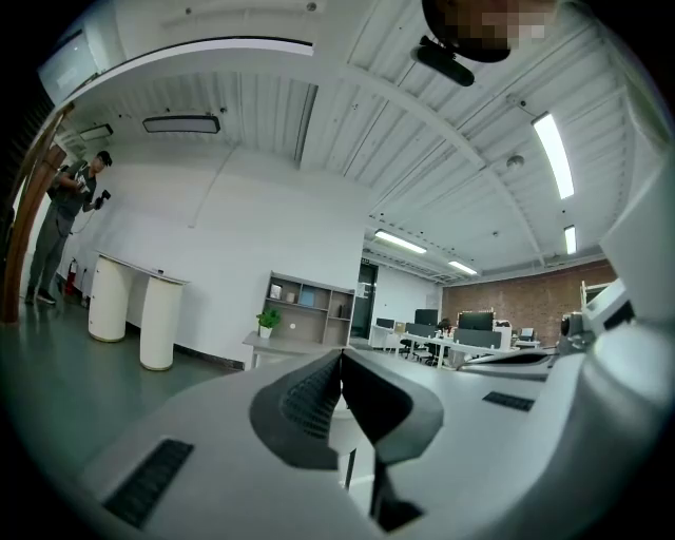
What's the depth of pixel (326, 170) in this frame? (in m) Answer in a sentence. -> From the lens, pixel (326, 170) is about 1.998 m away.
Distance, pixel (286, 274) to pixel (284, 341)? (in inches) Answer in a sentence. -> Measured point to point, pixel (286, 274) and pixel (284, 341) are 25.7 in apart.
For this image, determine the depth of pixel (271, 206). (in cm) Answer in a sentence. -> Along the camera's viewing axis, pixel (271, 206) is 165.9 cm out.
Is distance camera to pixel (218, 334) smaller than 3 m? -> Yes
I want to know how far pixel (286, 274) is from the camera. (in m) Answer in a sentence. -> Pixel (286, 274) sits 1.589 m from the camera.
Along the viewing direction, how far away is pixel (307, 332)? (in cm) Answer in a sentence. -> From the lens, pixel (307, 332) is about 153.9 cm away.
